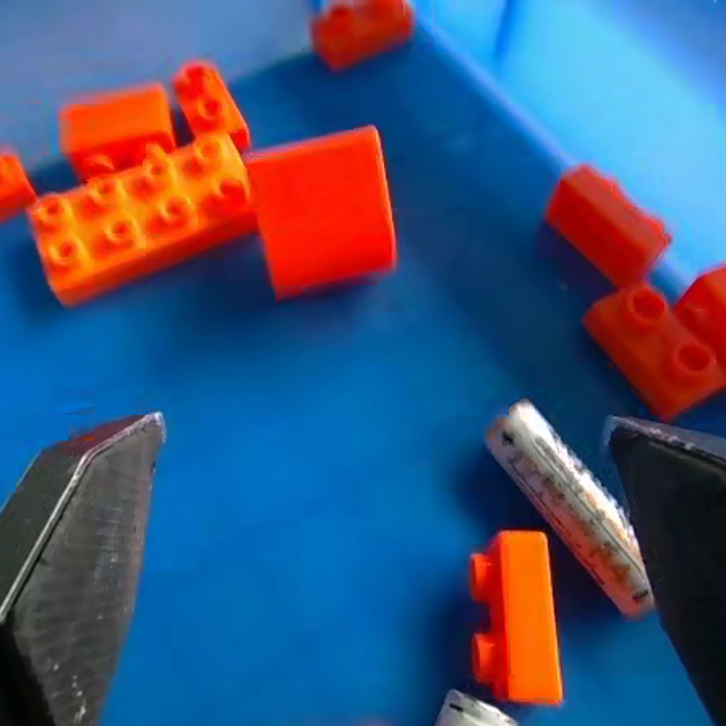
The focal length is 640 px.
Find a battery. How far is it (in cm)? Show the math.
Location: (567, 504)
Endpoints: (554, 529), (604, 488)
Apparent size = sqrt((604 - 554)^2 + (529 - 488)^2) = 65 px
Physical size: about 1.3 cm
Distance = focal length * physical size / apparent size = 640 * 1.3 / 65 = 12.8 cm
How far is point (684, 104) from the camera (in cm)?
13.8
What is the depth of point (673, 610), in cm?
8.0
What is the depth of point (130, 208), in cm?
16.7
